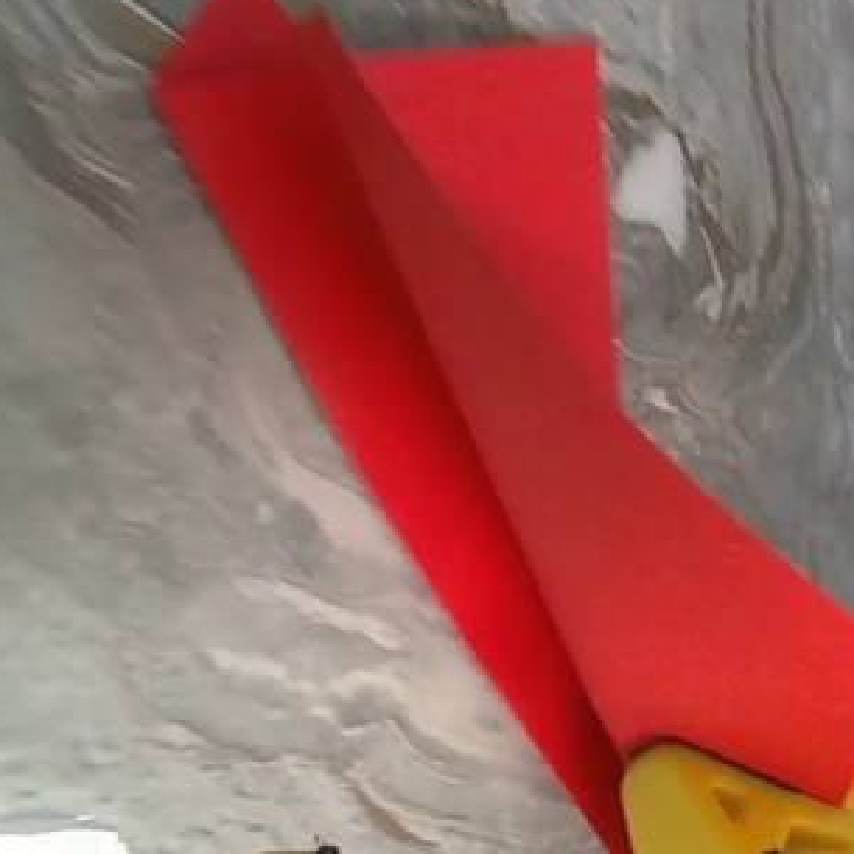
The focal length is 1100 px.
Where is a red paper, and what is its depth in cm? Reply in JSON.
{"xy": [413, 203], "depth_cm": 13.2}
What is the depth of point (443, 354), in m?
0.139
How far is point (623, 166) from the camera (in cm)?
17.9
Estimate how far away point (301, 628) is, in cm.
15.1
